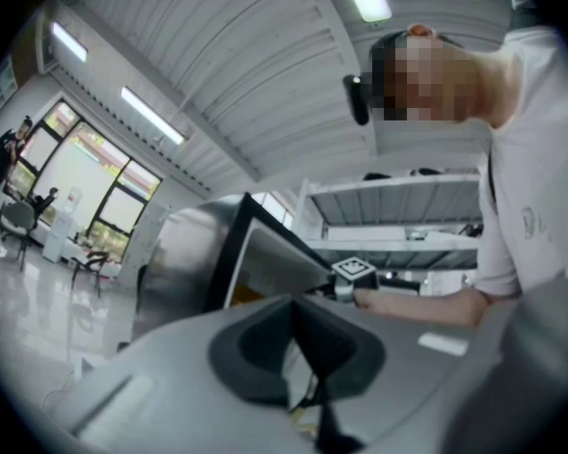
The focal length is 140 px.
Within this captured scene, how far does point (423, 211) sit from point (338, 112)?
1.302 meters

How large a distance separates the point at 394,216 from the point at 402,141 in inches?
40.93

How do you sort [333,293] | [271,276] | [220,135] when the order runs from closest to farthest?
[333,293] < [271,276] < [220,135]

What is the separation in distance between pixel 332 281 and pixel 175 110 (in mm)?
2426

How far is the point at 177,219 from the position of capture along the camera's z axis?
0.270m

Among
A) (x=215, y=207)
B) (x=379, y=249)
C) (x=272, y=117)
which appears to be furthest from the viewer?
(x=272, y=117)

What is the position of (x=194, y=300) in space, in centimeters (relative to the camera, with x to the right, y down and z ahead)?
(-9.4, 7.7, 13.1)

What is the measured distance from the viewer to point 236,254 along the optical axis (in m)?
0.154

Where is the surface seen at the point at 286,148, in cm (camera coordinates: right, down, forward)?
(3.4, -111.1, 191.4)

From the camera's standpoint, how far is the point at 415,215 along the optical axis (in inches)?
37.71

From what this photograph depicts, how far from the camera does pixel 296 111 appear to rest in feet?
4.493

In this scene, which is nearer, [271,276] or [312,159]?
[271,276]

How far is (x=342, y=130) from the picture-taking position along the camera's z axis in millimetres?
1440

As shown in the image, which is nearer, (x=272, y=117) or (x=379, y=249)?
(x=379, y=249)

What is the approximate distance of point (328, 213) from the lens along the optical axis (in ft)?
4.323

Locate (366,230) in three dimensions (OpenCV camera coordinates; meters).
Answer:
(1.976, 0.099, 3.174)

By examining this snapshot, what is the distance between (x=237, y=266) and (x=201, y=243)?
0.194 ft

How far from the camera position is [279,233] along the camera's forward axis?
21.5 centimetres

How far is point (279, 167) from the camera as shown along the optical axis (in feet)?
7.511

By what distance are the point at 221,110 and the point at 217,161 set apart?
3.509ft

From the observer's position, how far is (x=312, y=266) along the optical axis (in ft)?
1.157

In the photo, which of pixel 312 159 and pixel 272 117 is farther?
pixel 312 159

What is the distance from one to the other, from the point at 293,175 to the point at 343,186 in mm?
1307
